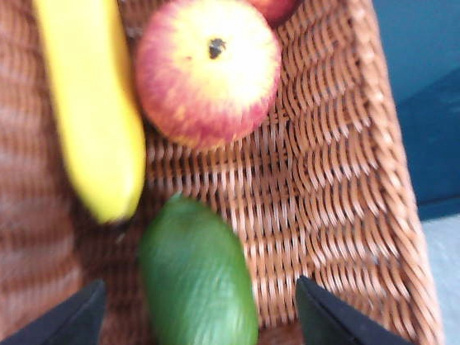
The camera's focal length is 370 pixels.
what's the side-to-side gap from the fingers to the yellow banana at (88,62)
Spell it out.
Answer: Left by five centimetres.
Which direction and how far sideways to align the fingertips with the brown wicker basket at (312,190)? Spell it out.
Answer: Right by six centimetres.
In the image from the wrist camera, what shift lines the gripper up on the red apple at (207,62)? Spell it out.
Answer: Right by zero centimetres, up by seven centimetres.
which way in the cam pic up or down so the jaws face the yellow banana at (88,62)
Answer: Up.
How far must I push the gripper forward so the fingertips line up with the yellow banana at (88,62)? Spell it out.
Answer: Nine centimetres.
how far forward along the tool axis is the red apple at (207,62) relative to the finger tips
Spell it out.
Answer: Seven centimetres.
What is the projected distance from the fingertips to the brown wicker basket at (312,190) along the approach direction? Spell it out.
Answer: Ten centimetres.
